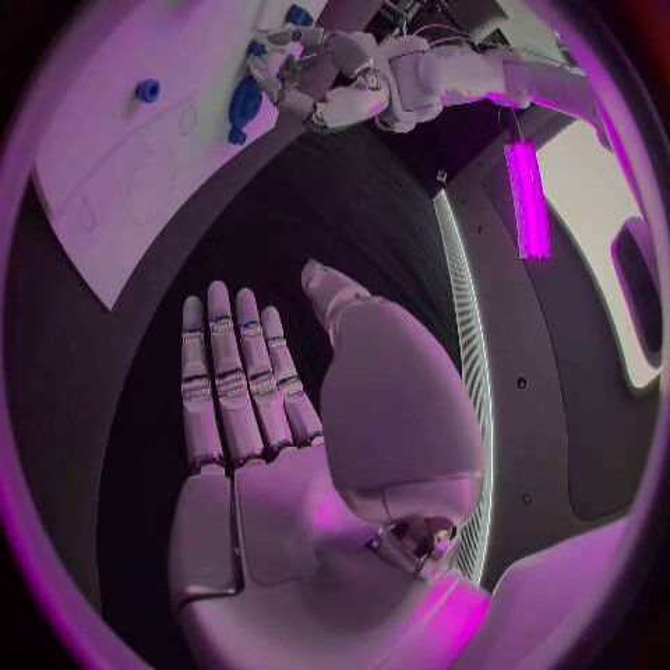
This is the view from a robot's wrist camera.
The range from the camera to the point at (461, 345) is 1.704 metres.
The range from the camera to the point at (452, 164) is 2.041 metres.
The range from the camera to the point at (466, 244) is 1.895 metres.
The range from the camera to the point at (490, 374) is 1.321 metres.
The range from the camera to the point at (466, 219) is 1.934 metres.
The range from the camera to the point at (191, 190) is 0.178 metres.
